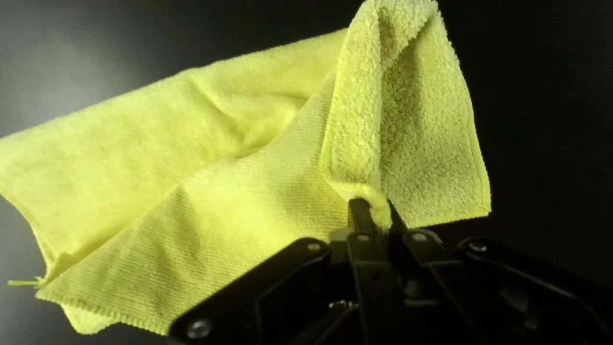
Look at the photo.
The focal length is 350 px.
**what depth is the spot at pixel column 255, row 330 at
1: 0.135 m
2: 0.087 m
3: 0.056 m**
2

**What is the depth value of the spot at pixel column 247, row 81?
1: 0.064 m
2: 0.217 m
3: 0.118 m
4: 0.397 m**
2

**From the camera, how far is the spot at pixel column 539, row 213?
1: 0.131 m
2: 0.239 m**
2

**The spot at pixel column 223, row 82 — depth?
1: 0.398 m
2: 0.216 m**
2

